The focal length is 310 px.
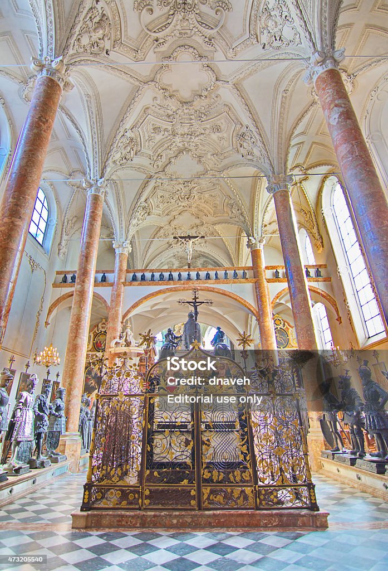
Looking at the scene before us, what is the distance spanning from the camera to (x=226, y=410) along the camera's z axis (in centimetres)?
428

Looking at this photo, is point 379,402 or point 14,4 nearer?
point 379,402

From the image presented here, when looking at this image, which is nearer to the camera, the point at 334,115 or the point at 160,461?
the point at 160,461

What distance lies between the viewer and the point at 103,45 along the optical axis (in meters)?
9.04

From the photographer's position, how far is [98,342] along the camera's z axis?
17922 millimetres

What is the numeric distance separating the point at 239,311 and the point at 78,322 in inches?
439

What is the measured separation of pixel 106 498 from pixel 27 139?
240 inches

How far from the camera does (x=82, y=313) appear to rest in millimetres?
8828

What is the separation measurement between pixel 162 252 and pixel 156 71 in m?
10.9

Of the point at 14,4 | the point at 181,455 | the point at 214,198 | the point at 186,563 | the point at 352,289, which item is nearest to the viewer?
the point at 186,563

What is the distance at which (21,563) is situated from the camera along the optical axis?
256cm

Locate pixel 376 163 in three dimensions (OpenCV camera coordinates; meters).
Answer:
(5.83, -3.88, 9.98)

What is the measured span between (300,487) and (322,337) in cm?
1235

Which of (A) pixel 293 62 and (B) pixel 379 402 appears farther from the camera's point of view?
(A) pixel 293 62

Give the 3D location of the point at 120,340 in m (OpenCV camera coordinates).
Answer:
(-2.64, 1.99, 11.24)

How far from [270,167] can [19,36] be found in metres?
8.52

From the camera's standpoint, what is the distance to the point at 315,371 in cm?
822

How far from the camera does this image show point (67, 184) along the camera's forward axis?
14367 millimetres

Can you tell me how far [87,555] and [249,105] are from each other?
489 inches

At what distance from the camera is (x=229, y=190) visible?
15.2 meters

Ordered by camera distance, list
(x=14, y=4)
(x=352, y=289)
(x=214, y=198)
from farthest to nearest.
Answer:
(x=214, y=198) → (x=352, y=289) → (x=14, y=4)

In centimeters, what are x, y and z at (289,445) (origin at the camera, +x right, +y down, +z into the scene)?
(120, 200, 392)

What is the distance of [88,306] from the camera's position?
356 inches
